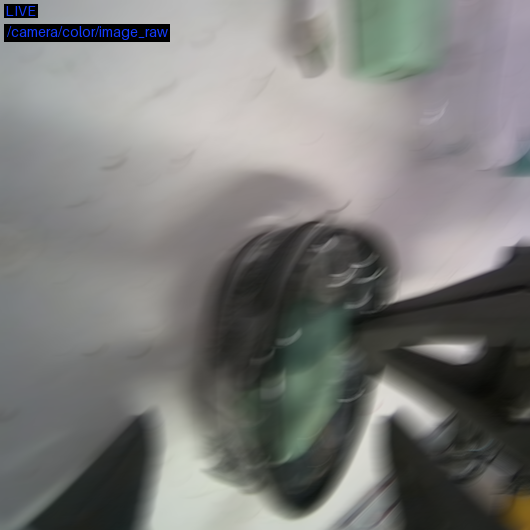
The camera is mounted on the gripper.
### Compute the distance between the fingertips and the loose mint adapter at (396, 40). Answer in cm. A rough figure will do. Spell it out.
fourteen centimetres

